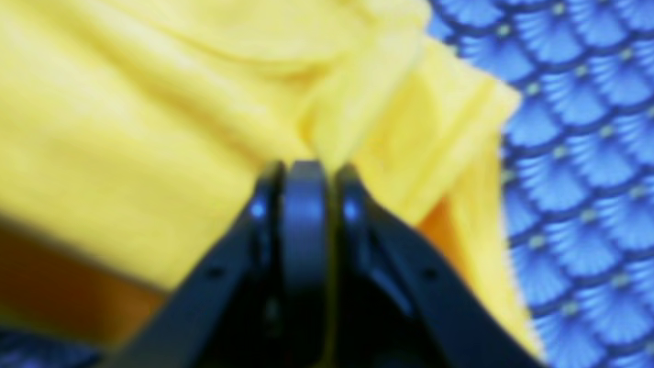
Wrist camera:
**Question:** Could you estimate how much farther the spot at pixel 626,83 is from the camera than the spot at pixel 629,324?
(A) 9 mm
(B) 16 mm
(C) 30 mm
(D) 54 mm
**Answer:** (C) 30 mm

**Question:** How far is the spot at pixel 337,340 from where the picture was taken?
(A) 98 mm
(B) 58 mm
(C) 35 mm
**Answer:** (A) 98 mm

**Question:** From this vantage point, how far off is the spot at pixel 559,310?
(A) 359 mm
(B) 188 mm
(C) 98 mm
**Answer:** (B) 188 mm

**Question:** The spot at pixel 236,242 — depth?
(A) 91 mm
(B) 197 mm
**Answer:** (A) 91 mm

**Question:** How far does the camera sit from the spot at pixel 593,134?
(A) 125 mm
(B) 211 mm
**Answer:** (B) 211 mm

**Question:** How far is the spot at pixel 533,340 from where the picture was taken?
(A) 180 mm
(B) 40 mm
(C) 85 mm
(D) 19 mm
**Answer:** (A) 180 mm

